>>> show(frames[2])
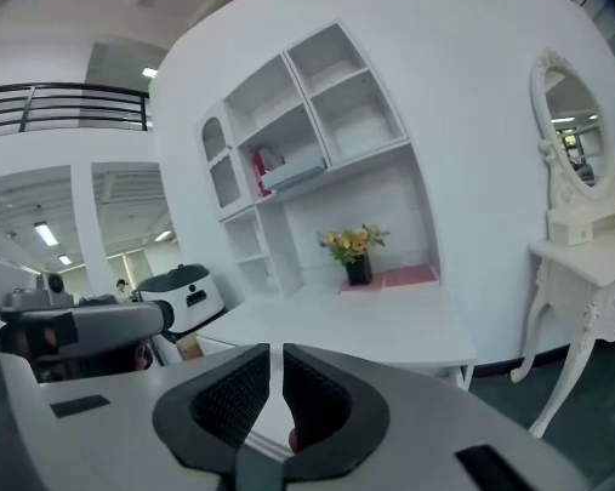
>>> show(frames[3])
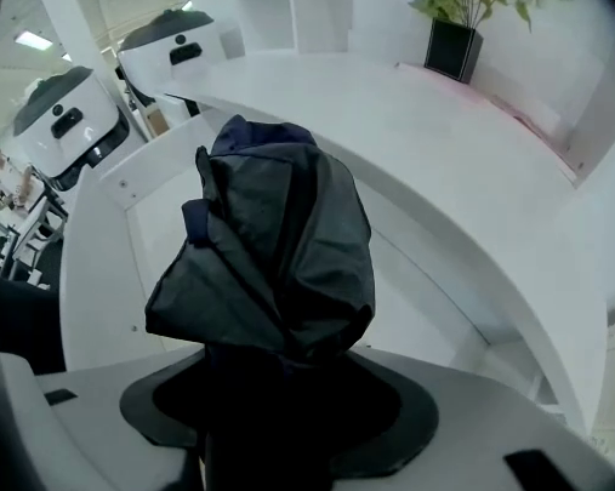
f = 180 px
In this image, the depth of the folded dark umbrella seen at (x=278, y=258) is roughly 3 in.
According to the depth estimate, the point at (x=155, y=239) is 9 in from the camera.
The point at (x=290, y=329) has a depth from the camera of 3 in.
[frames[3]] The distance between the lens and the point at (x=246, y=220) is 3 in.
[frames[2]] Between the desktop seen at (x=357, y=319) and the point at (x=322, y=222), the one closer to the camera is the desktop seen at (x=357, y=319).
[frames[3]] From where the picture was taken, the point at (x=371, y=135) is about 5 in away.
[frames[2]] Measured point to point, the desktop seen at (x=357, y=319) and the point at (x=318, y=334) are 5 in apart.
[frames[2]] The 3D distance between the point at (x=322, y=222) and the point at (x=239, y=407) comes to 37 in.
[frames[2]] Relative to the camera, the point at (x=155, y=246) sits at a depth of 174 in.
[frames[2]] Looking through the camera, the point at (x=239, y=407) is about 3 in away.
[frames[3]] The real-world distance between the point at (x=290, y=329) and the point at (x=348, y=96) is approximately 9 in.
